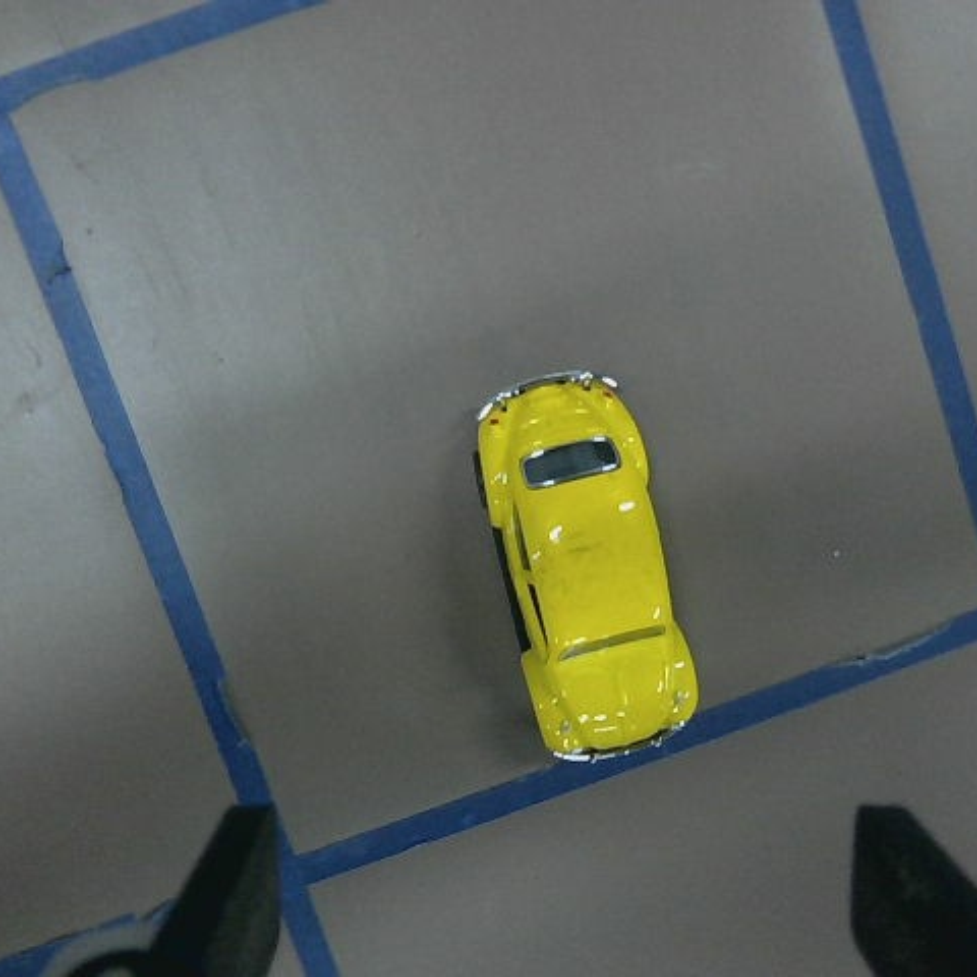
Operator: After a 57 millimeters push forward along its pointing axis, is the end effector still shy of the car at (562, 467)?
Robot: Yes
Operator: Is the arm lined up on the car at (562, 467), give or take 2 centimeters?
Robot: No
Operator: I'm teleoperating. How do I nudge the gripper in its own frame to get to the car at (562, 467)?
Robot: 8 millimeters right, 54 millimeters up, 96 millimeters forward
